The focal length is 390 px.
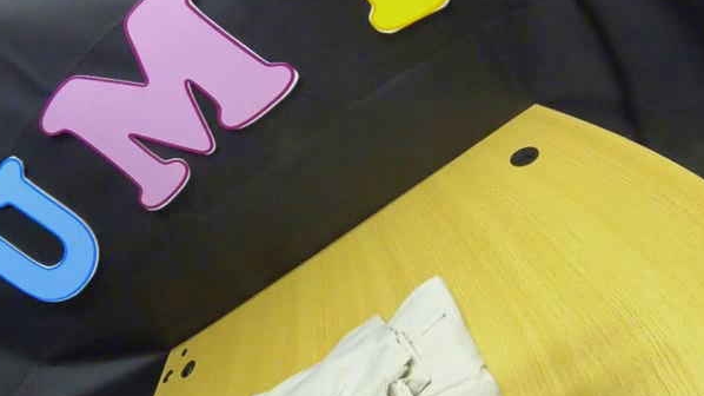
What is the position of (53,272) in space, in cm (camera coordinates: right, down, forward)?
(-59.2, 14.5, 57.0)

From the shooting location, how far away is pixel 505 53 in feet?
2.10

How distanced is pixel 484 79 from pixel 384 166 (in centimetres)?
27.9

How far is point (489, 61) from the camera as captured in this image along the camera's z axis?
2.107 ft

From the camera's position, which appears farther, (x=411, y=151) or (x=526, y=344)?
(x=411, y=151)

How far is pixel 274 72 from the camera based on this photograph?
542 millimetres

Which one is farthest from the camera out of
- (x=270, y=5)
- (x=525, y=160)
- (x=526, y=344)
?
(x=525, y=160)

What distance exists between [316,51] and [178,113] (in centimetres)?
23.6

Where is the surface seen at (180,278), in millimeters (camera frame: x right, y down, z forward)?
(-344, 179, 687)

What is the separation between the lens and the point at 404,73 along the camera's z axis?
1.998 feet

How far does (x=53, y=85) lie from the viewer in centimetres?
43.0

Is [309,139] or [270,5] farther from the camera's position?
[309,139]

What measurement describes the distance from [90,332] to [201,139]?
23.16 inches

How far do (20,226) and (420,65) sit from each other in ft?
2.61

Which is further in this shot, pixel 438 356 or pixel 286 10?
pixel 286 10

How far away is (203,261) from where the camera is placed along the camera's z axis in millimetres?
682

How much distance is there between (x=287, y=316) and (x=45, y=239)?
0.50 meters

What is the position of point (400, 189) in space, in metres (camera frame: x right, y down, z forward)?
(0.096, -0.021, 0.736)

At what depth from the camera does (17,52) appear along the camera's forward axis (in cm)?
37.9

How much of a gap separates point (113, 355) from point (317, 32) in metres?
0.92

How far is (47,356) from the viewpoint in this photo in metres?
0.63

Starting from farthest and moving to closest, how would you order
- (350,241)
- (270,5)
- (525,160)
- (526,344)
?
(350,241) → (525,160) → (270,5) → (526,344)

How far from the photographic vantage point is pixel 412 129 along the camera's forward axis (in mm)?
672
